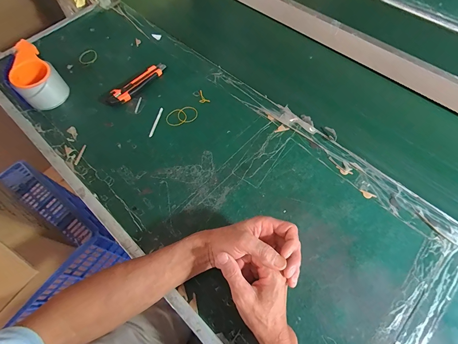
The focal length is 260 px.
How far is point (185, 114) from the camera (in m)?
0.551
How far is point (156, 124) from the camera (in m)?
0.546
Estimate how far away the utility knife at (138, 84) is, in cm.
58.4
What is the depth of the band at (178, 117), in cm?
55.0
